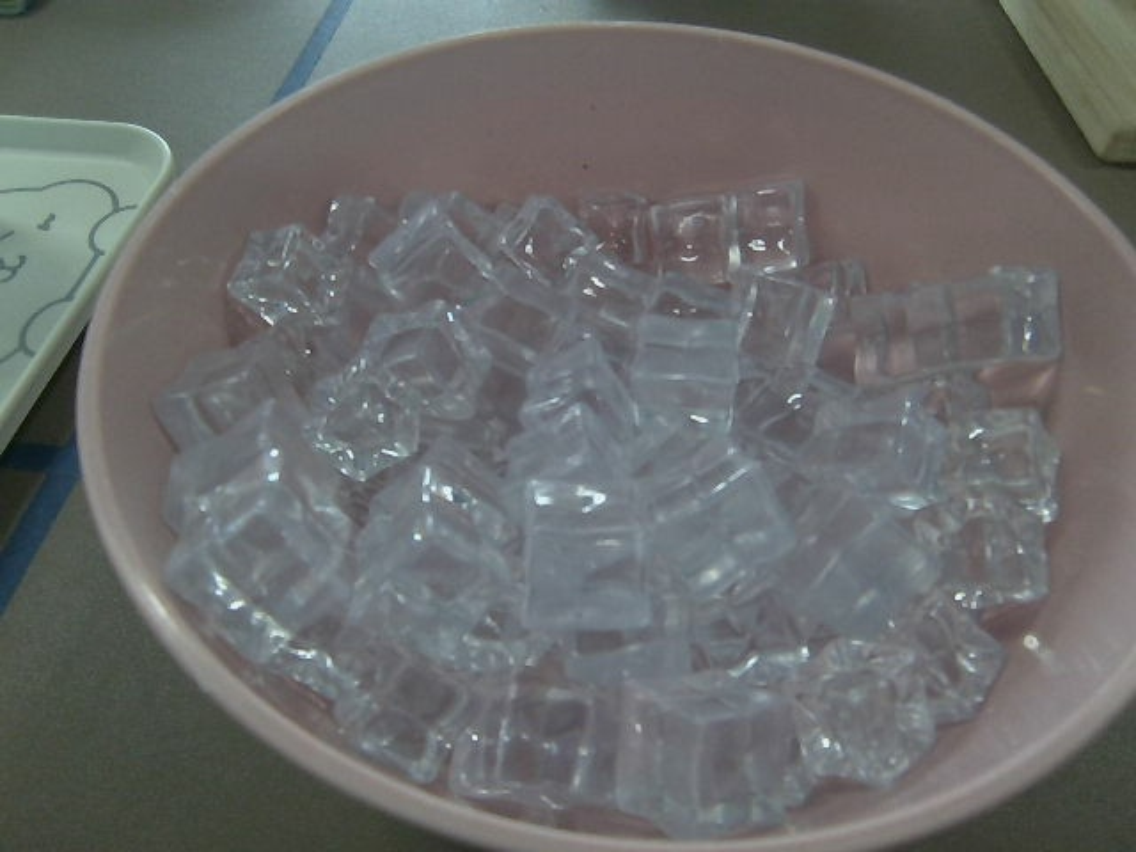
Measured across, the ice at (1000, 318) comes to 2.0 cm.
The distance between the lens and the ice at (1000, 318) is 18.2 cm.
